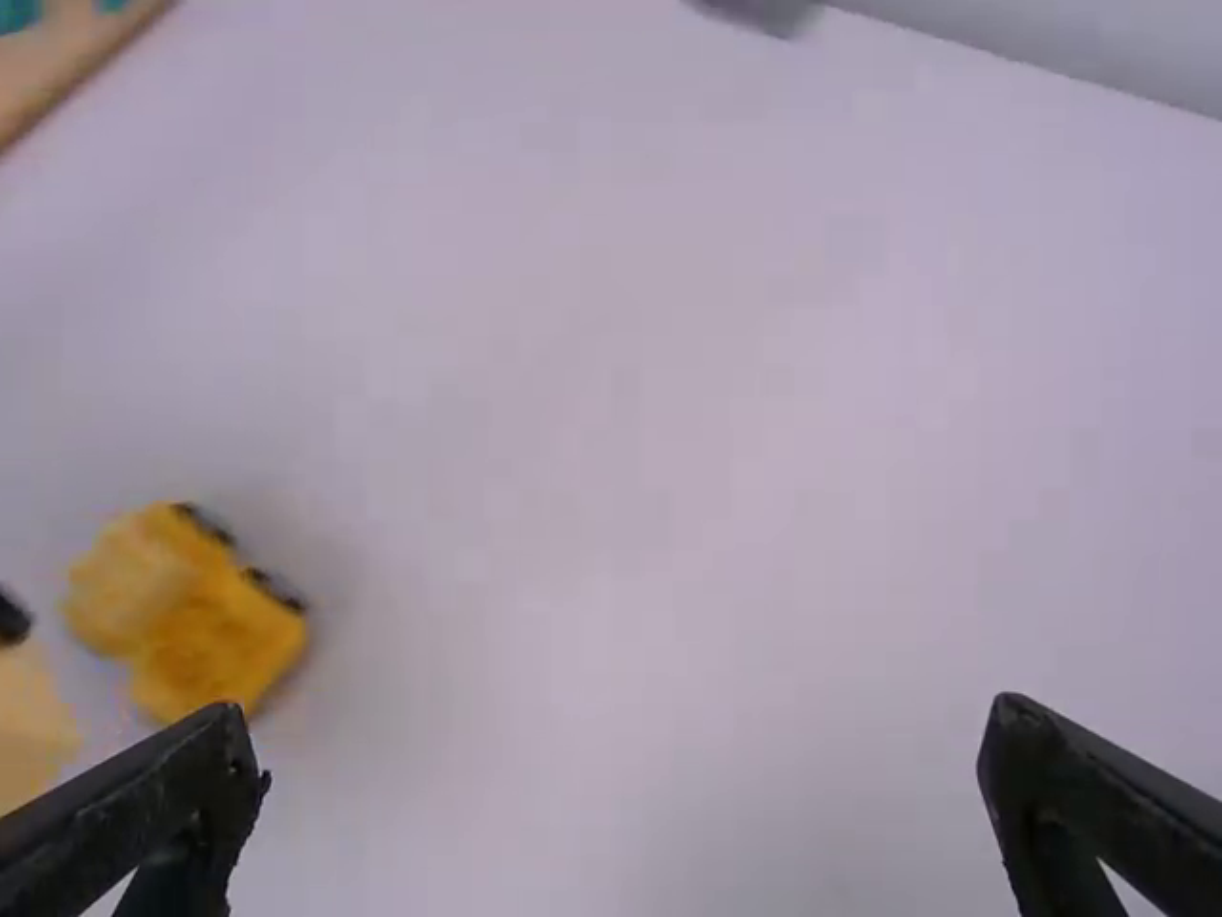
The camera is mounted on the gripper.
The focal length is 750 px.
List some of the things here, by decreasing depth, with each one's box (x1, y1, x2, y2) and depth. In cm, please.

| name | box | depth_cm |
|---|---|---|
| yellow toy truck | [63, 502, 307, 724] | 27.4 |
| dark gray object | [0, 588, 32, 646] | 16.0 |
| light wooden block | [0, 640, 80, 814] | 14.5 |

